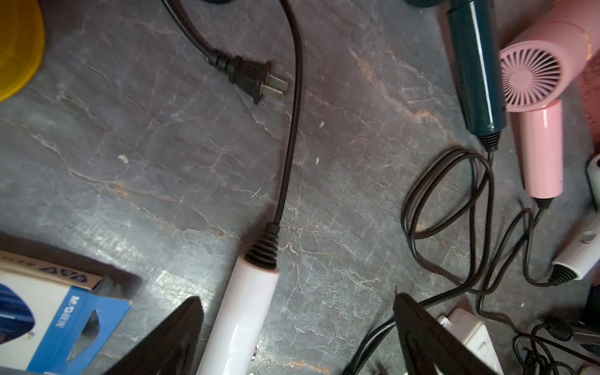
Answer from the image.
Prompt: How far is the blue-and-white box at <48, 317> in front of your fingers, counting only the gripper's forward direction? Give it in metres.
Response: Roughly 0.010 m.

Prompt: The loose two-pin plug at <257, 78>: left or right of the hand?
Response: Left.

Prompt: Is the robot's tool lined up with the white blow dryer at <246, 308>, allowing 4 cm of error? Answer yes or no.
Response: No.

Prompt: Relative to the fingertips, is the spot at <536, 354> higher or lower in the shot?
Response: Lower.

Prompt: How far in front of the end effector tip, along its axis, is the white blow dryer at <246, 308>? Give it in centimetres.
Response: Roughly 2.6 cm.

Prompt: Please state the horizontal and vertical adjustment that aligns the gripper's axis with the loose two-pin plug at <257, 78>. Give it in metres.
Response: 0.028 m to the left and 0.084 m up.

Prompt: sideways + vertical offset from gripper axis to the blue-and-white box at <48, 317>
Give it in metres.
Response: 0.137 m to the left and 0.025 m down.

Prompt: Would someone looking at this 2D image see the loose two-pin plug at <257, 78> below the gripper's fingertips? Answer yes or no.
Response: No.

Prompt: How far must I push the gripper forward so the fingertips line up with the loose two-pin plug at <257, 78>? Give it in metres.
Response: Roughly 0.099 m.

